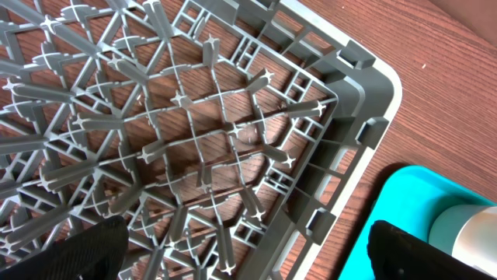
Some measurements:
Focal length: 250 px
Centering the tool tip on the cup at pixel [466, 228] calls for a sideways translation of 10.3 inches to the right.
In the gripper's forward direction, the gap from the tips to the cup at pixel [466, 228] measures 6.0 inches.
